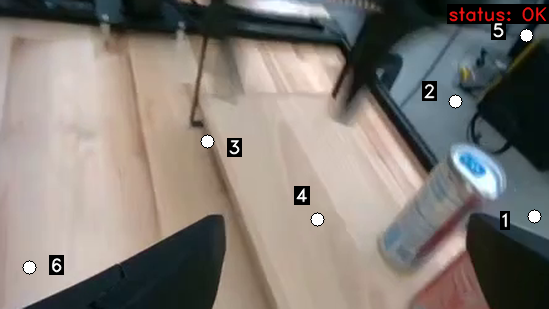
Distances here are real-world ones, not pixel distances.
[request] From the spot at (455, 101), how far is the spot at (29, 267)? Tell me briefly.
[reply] Looks like 2.67 m.
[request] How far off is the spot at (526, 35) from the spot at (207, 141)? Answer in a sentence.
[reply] It comes to 3.37 m.
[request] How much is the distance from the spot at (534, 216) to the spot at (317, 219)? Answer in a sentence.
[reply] My estimate is 2.02 m.
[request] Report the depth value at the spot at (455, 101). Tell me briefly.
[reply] About 2.57 m.
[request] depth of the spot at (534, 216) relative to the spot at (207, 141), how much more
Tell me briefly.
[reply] Close to 1.42 m.
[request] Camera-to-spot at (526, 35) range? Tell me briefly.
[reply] 2.99 m.
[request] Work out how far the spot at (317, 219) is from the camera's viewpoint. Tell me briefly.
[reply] 0.41 m.
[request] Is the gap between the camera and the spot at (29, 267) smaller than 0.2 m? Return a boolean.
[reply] false
